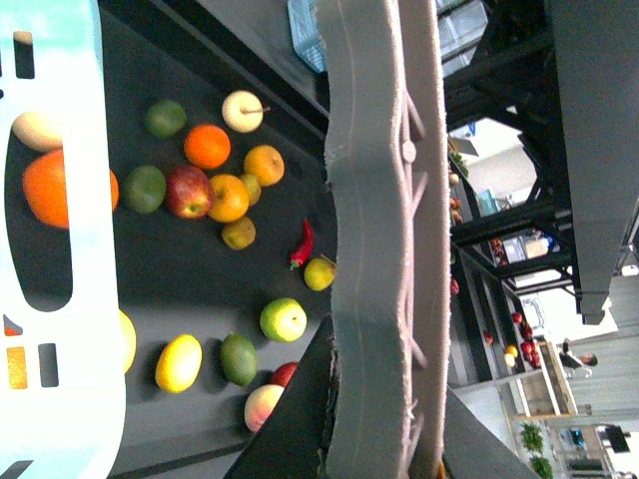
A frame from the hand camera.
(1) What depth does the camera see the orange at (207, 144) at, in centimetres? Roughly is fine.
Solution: Somewhere near 67 centimetres.
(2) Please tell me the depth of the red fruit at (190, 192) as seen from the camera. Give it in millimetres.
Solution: Depth: 597 millimetres.
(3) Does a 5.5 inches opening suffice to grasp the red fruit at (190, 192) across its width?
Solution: yes
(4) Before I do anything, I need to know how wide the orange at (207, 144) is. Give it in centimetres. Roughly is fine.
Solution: It's about 8 centimetres across.
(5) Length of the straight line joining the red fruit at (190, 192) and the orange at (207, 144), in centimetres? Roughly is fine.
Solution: I'd say 12 centimetres.
